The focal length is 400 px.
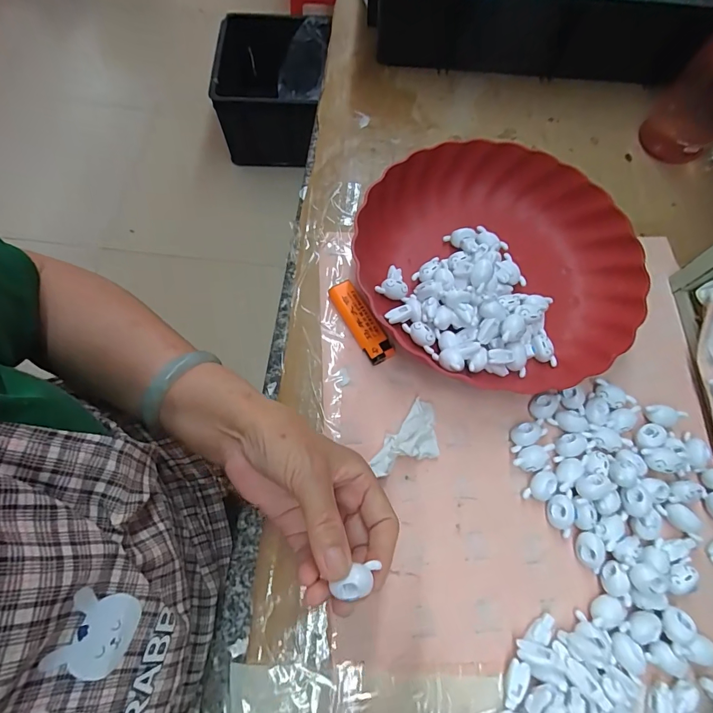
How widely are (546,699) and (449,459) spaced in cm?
15.4

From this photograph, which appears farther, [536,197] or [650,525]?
[536,197]

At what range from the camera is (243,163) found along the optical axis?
58.89 inches

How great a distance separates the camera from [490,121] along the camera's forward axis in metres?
0.478

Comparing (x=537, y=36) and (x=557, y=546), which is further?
(x=537, y=36)

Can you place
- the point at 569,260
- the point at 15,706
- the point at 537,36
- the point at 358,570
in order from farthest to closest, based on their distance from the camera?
the point at 537,36 > the point at 569,260 > the point at 358,570 > the point at 15,706

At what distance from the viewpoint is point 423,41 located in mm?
480

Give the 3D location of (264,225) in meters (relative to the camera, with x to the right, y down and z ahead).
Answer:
(-0.336, -0.477, 1.468)

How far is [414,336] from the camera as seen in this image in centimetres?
34.5

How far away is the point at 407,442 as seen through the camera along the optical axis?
0.304 m

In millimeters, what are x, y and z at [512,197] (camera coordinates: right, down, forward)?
(162, -165, 418)

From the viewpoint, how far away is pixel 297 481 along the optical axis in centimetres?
23.1

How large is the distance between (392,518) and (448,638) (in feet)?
0.326

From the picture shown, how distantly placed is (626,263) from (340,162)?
11.70 inches

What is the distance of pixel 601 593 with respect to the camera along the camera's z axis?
0.287 m

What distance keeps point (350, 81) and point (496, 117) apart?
18.4cm

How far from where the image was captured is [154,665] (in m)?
0.197

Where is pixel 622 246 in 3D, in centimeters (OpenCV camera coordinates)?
(23.9, -9.8, 36.1)

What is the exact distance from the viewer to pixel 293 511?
0.269m

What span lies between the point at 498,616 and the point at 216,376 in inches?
10.15

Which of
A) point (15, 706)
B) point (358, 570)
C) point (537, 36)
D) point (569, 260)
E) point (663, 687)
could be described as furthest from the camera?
point (537, 36)

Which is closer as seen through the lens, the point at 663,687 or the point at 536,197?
the point at 663,687

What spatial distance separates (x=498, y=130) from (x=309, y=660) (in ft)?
1.800
